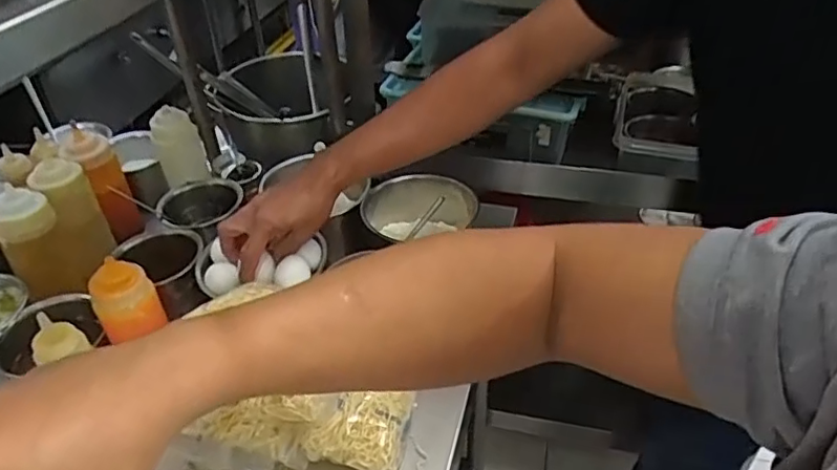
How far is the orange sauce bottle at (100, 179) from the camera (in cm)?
89.9
